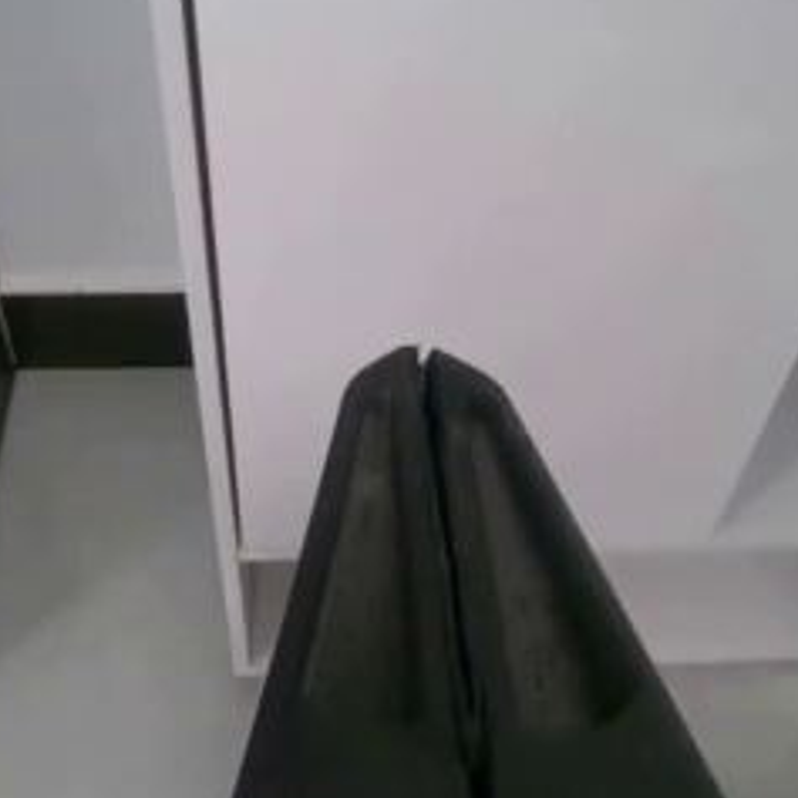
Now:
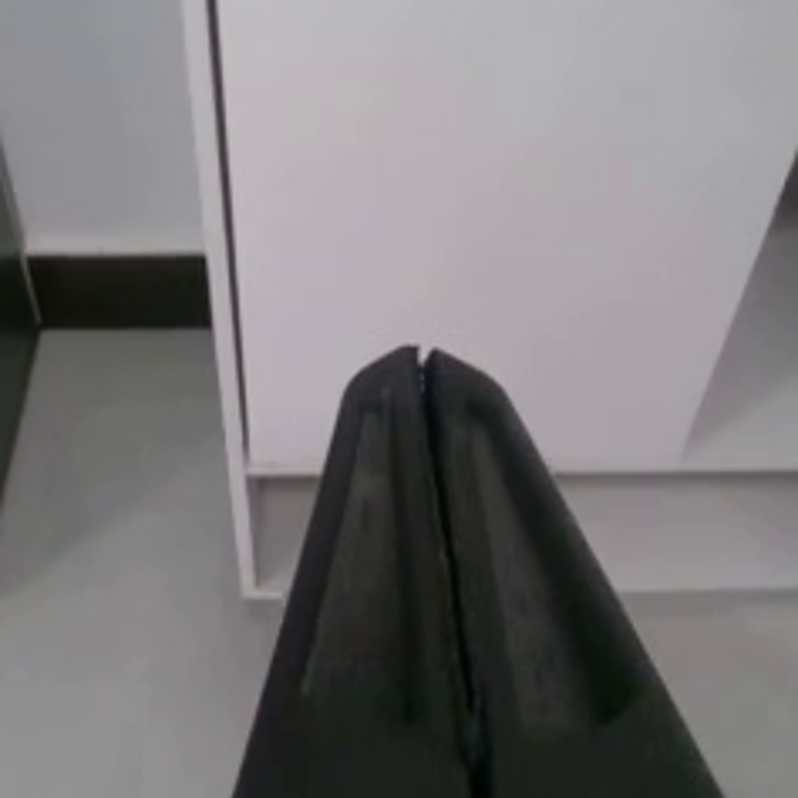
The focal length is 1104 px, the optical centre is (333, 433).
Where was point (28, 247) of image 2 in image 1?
[0, 285]
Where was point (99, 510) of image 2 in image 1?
[79, 575]
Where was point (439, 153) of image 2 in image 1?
[457, 233]
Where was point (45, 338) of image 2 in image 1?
[21, 380]
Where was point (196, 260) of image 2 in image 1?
[177, 298]
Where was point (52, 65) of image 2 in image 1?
[22, 97]
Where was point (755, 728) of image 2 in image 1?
out of view
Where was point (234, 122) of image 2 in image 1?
[224, 202]
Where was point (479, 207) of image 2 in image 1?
[501, 289]
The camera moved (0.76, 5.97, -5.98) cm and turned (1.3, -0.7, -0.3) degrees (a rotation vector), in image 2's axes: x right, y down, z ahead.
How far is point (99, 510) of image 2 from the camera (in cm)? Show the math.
Same point in image 1: (79, 575)
Lens distortion: small
Corrected for the turn = (79, 575) rotated by (-1.3, 0.7, 0.3) degrees = (92, 599)
Shift in y = 599 - 510 = 89 px
Pixels from centre = 599 - 433 = 166 px
Depth = (focal length * move down - pixels from centre * move ahead) / shift = (1104 * 5.97 - 166 * (-5.98)) / 89 = (6590.88 - (-992.68)) / 89 = 7583.56 / 89 = 85.2 cm
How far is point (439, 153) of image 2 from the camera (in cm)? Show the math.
Same point in image 1: (457, 233)
Lens distortion: small
Corrected for the turn = (457, 233) rotated by (-1.3, 0.7, 0.3) degrees = (471, 259)
Shift in y = 259 - 153 = 106 px
Pixels from centre = 259 - 433 = -174 px
Depth = (focal length * move down - pixels from centre * move ahead) / shift = (1104 * 5.97 - (-174) * (-5.98)) / 106 = (6590.88 - 1040.52) / 106 = 5550.36 / 106 = 52.4 cm
